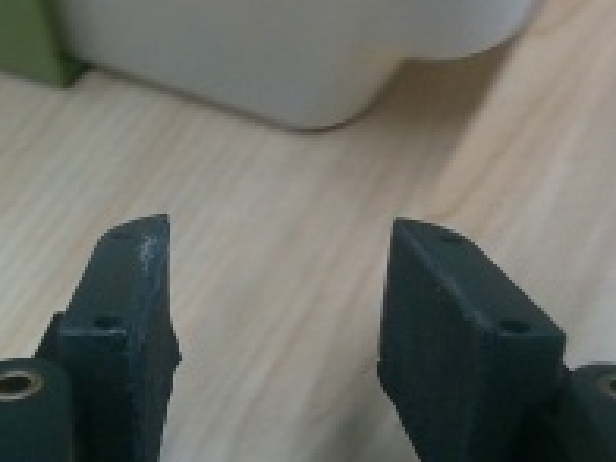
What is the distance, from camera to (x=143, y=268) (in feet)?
0.28

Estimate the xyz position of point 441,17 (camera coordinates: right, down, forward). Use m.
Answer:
(0.021, -0.035, 0.117)

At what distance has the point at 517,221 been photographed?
14.9cm

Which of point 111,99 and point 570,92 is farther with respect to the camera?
point 111,99

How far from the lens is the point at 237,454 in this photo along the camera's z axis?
0.439 ft

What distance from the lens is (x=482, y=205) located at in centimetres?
15.3

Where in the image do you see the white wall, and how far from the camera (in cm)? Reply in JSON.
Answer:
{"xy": [256, 4], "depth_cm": 13.7}

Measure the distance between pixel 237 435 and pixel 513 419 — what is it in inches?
2.86

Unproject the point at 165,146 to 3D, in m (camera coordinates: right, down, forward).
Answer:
(-0.039, -0.023, 0.184)

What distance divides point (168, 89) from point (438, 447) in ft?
0.47

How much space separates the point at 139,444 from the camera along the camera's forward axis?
0.07 meters

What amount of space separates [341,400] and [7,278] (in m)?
0.10

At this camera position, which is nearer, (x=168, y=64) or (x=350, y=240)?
(x=350, y=240)

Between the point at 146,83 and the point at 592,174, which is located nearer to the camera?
the point at 592,174

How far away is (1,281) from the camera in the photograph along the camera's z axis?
172 millimetres

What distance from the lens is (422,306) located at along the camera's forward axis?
0.09 metres

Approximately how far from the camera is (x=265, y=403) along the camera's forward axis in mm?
138

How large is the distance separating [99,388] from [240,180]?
0.11 meters
